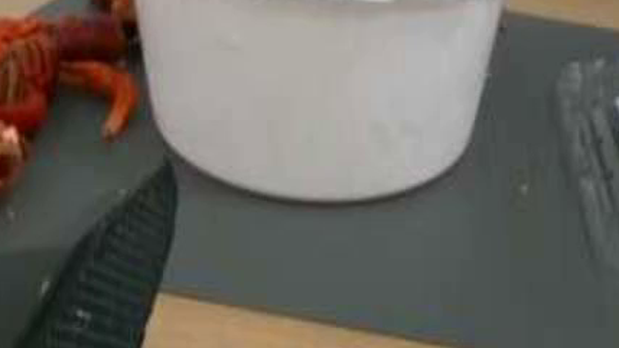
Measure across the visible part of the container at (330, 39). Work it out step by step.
Physical size ≈ 17.3 cm
Edges: (138, 9), (487, 65)
Apparent size = √((487 - 138)² + (65 - 9)²) = 353 px
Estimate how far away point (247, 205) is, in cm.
33.6
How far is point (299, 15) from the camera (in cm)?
29.5
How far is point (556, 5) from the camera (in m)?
0.69
